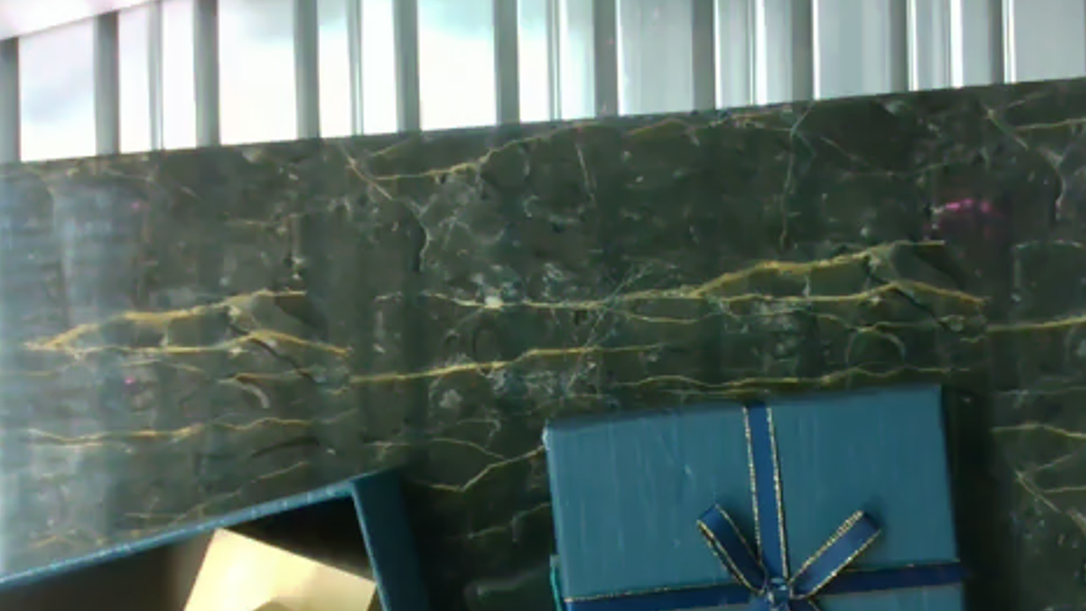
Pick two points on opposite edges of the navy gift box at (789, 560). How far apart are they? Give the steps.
True span ≈ 14.7 cm
Endpoints: (558, 581), (953, 546)
Span in the image = √((953 − 558)² + (581 − 546)²) = 397 px
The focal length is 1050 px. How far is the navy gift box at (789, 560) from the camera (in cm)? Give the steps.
Distance from the camera = focal length × true span ÷ span in the image = 1050 × 14.7 ÷ 397 = 38.9 cm
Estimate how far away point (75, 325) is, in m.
0.42
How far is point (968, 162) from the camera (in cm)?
42.4
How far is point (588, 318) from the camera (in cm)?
42.0
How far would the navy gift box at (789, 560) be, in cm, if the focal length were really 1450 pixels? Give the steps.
Distance from the camera = focal length × true span ÷ span in the image = 1450 × 14.7 ÷ 397 = 53.7 cm
